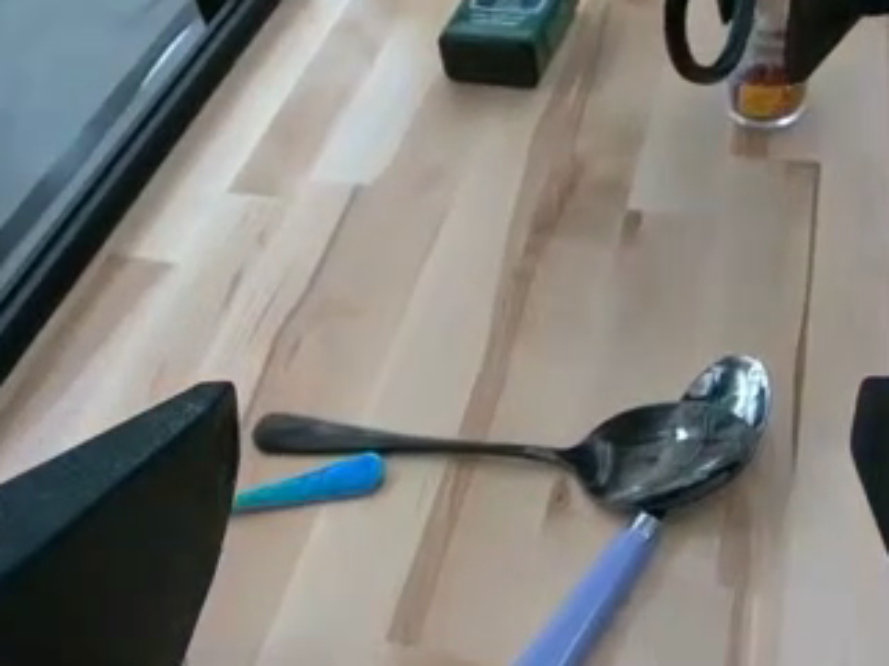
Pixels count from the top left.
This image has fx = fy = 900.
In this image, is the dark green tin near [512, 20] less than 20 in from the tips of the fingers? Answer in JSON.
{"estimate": true}
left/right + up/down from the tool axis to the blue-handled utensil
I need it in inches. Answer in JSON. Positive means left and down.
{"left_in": 2.9, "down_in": 6.0}
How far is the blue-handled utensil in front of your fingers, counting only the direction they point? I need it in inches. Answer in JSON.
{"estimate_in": 8.4}
